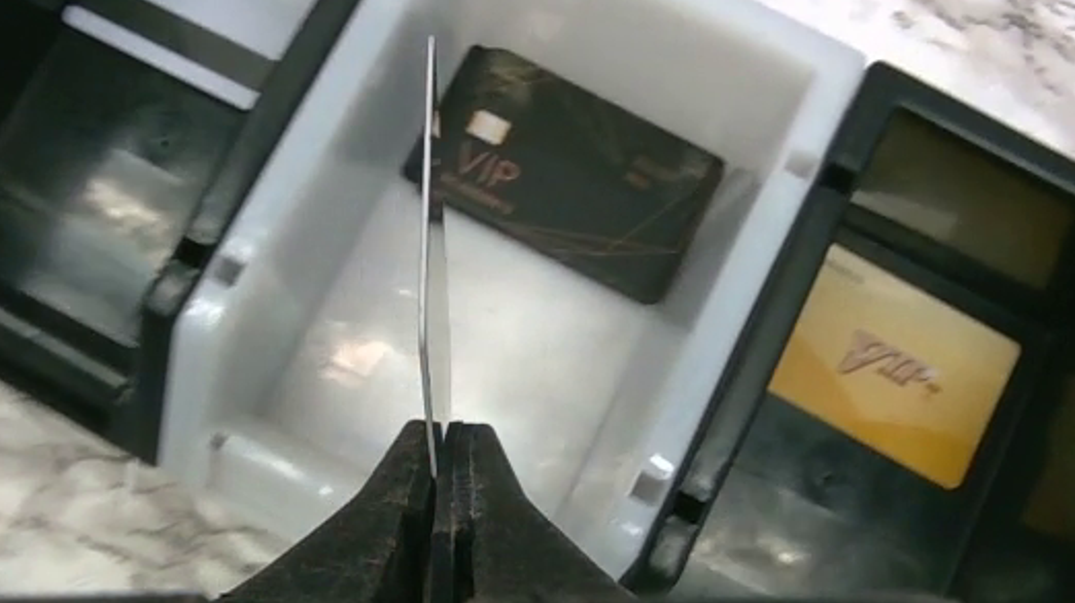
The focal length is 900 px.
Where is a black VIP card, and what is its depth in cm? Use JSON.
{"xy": [575, 178], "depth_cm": 29.2}
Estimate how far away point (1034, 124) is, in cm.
30.8
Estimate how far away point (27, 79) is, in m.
0.289
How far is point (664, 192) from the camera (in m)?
0.291
